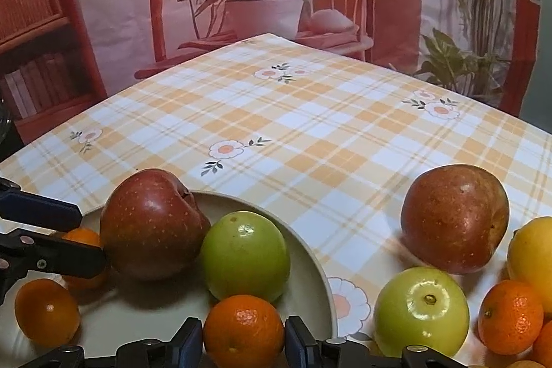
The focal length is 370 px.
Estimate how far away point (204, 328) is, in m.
0.15
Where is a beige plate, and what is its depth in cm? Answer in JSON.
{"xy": [126, 313], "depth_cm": 20.2}
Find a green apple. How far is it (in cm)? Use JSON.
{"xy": [422, 306], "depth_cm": 14.4}
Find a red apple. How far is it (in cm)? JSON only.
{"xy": [154, 228], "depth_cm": 17.8}
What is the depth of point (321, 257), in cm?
22.1
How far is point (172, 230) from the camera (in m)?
0.18
